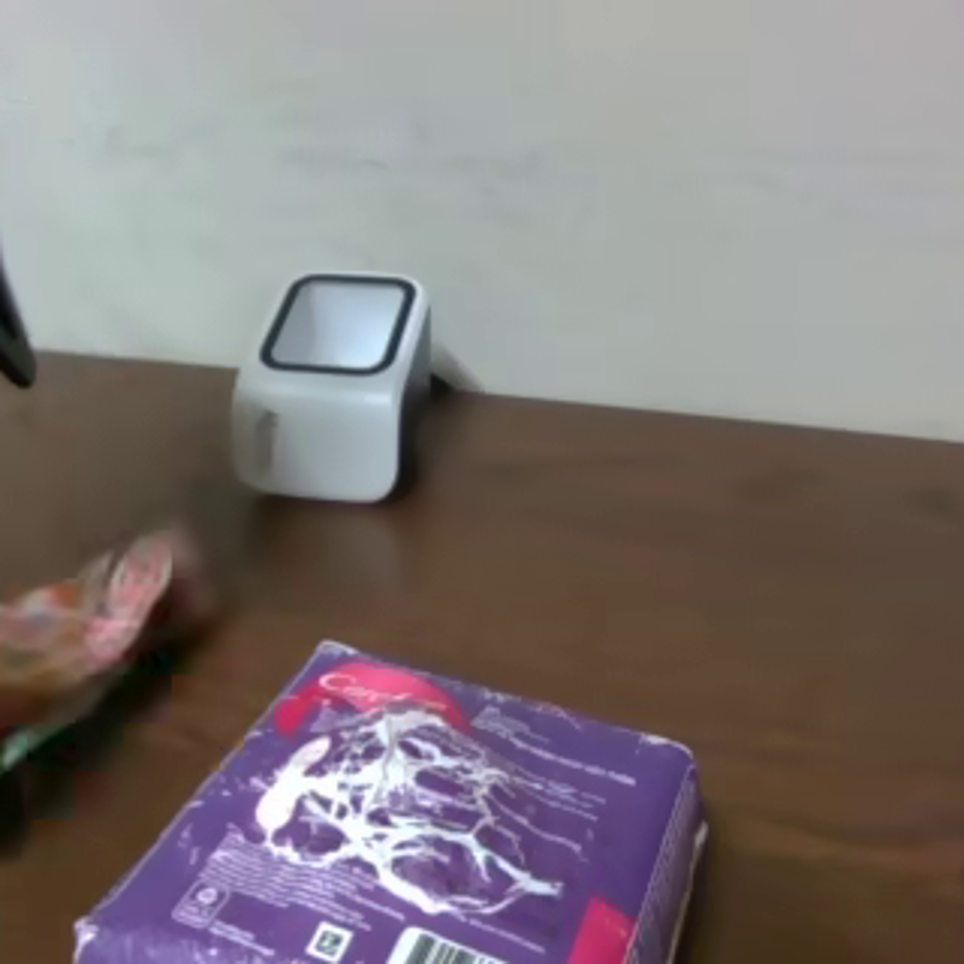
**If the photo were read like a map with north at the top, which of the white barcode scanner or the purple pack would be further south?**
the purple pack

**Does the right side of the frame lie nearer to the white barcode scanner than the left side does?**
no

**If this photo were printed mirror-reversed across a two-page spread, which page would the white barcode scanner be on, left or right?**
right

